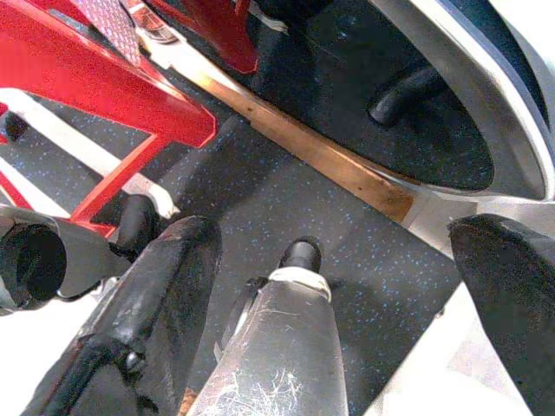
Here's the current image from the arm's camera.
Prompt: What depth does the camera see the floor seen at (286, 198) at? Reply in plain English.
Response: Around 66.5 centimeters.

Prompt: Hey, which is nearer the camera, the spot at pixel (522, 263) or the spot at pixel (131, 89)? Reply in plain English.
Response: Closer: the spot at pixel (522, 263)

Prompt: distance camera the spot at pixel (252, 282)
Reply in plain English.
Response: The camera is 30.2 centimeters from the spot at pixel (252, 282).

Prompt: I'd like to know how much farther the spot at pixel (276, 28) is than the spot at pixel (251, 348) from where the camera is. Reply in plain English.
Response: The spot at pixel (276, 28) is farther by 43.4 centimeters.

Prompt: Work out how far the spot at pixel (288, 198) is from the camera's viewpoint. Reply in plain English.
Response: Maybe 66.4 centimeters.

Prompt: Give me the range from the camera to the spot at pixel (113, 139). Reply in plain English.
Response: About 76.5 centimeters from the camera.

